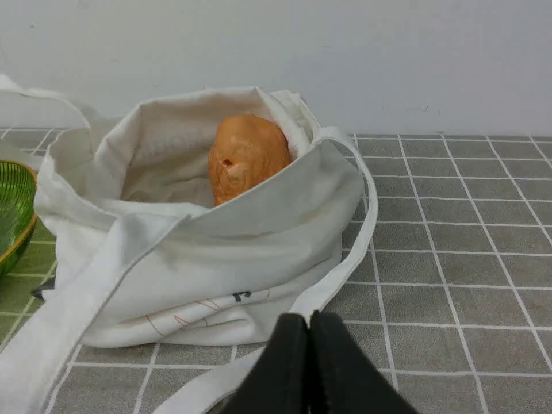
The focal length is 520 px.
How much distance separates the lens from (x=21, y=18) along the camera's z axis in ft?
1.68

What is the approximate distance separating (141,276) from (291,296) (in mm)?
96

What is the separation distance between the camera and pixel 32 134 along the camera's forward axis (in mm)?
572

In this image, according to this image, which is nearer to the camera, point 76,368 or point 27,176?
point 76,368

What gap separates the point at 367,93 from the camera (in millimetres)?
567

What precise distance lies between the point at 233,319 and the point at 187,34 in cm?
32.2

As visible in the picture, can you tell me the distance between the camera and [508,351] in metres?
0.33

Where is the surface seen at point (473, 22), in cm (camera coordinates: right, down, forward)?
(19.4, -18.1, 51.5)

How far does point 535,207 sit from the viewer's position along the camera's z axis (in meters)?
0.47

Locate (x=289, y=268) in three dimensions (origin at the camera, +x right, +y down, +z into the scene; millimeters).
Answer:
(8, 37, 312)

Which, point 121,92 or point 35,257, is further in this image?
point 121,92

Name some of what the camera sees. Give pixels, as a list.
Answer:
- potato (246, 155)
- bag (211, 253)

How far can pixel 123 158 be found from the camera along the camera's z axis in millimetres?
356

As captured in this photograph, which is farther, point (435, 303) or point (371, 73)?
point (371, 73)

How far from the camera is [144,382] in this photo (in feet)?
1.00

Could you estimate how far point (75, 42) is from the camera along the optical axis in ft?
1.73

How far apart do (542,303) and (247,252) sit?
0.22m

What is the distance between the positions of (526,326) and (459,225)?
113mm
